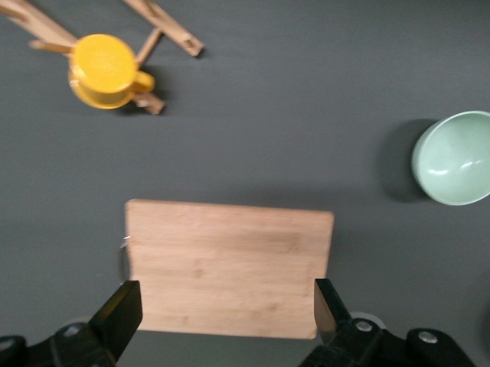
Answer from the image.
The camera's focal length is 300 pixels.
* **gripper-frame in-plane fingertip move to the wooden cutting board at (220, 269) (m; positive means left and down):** 0.036, 0.107
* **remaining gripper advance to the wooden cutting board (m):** 0.329
